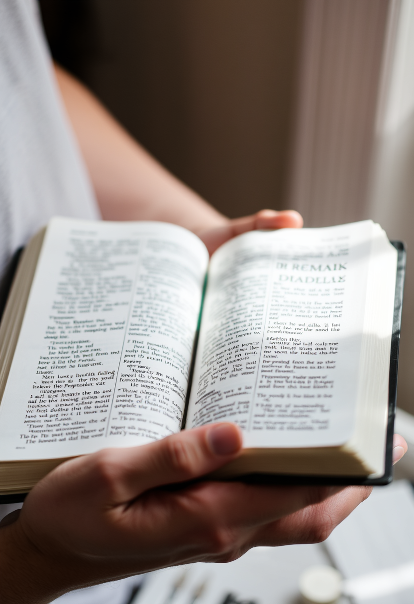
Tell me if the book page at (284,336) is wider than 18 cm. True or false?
False.
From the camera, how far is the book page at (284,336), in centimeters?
51.3 cm.
